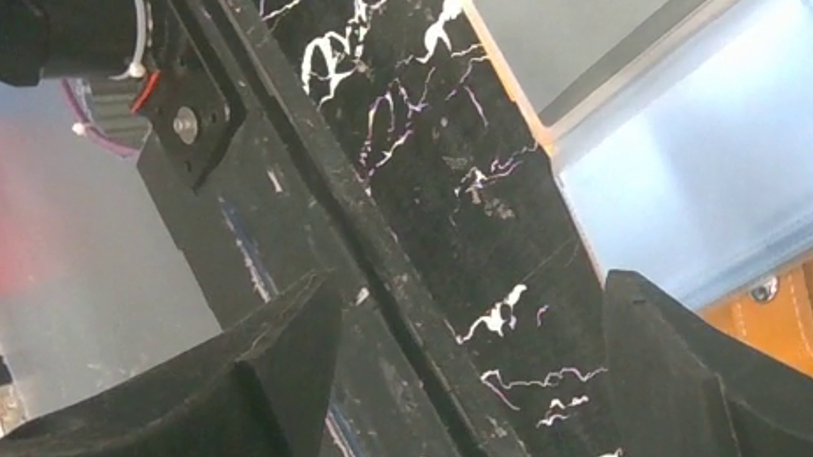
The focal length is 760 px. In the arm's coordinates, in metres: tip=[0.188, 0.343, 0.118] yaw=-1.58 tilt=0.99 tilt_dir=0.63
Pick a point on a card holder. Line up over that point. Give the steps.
Card holder: at (761, 183)
Where the gripper would land: (670, 224)
Error right in the image ≈ 0.026 m
Error up in the image ≈ 0.014 m
Image right, in the arm's axes = (cos(yaw), sin(yaw)) = (cos(-1.58), sin(-1.58)) = (-0.009, -1.000)
Image up, in the arm's axes = (-sin(yaw), cos(yaw)) = (1.000, -0.009)
Move = error right · image right + error up · image up = 0.026 · (-0.009, -1.000) + 0.014 · (1.000, -0.009) = (0.014, -0.026) m
Goal = tip + move = (0.188, 0.343) + (0.014, -0.026) = (0.202, 0.317) m
Length of the move = √(0.014² + (-0.026)²) = 0.030 m
Lined up before moving (within 0.02 m)? 0.030 ≥ 0.02, so no
